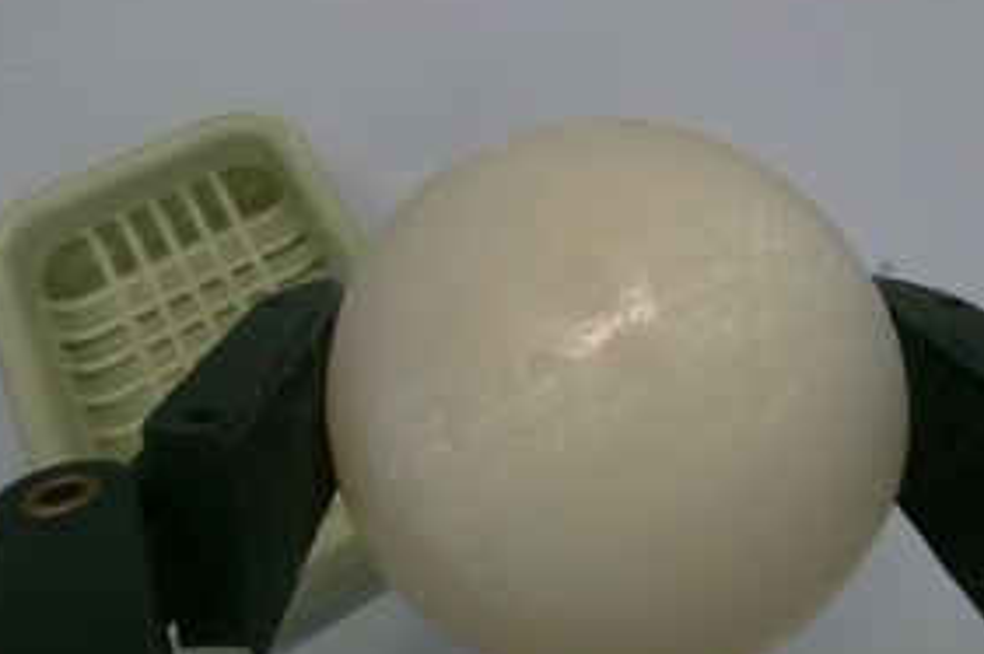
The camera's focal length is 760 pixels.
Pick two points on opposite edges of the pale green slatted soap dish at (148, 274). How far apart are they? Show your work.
Real size ≈ 8.4 cm
Opposite edges: (2, 366), (337, 198)
Size in the image = √((337 - 2)² + (366 - 198)²) = 375 px
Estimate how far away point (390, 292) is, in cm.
8.3
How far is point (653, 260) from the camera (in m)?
0.077
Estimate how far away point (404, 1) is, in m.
0.274
